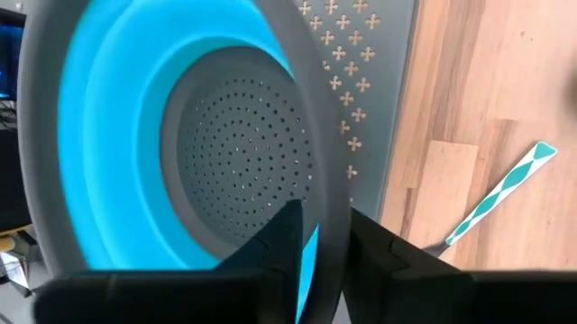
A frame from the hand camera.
Query: Does the spot at pixel (230,66) appear closer to the camera than the blue-handled knife @ (505,193) in this picture? True or false?
Result: True.
Query: Which one is deeper in the image, the spot at pixel (274,239) or the spot at pixel (41,79)?
Result: The spot at pixel (41,79) is further away.
Query: So how far away from us is the spot at pixel (80,37) in this picture?
Result: Roughly 15.1cm.
Query: How far from the camera would you say the spot at pixel (510,64) is?
Result: Its depth is about 24.8cm.
Query: Of the spot at pixel (554,267) and the spot at pixel (257,75), which sits deeper in the scene?
Result: The spot at pixel (554,267) is the farther one.
